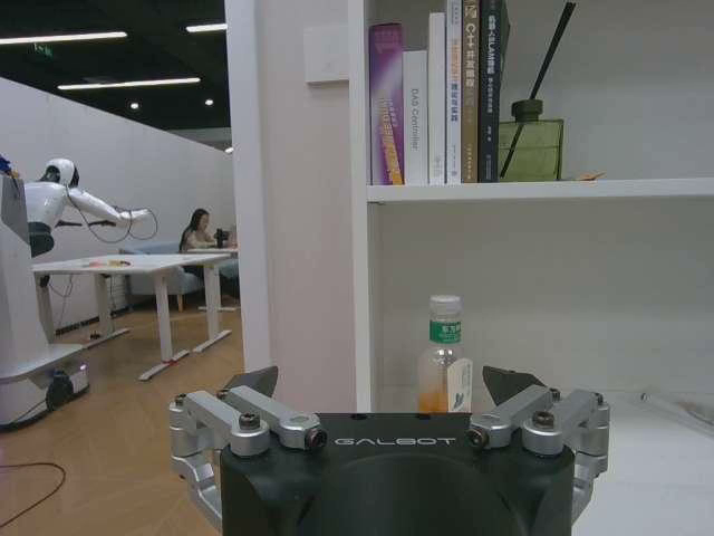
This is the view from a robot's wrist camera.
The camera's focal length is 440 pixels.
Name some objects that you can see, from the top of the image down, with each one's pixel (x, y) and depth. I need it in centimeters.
- book: [471, 21]; 52.9 cm
- book: [454, 25]; 53.2 cm
- book: [436, 28]; 53.5 cm
- white box: [326, 47]; 73.9 cm
- book: [386, 48]; 55.2 cm
- book: [414, 63]; 55.0 cm
- green glass diffuser bottle: [537, 155]; 60.3 cm
- book: [486, 174]; 55.3 cm
- white table: [157, 266]; 314.1 cm
- blue sofa: [181, 284]; 502.6 cm
- clear plastic bottle: [445, 375]; 55.3 cm
- white table: [658, 480]; 49.6 cm

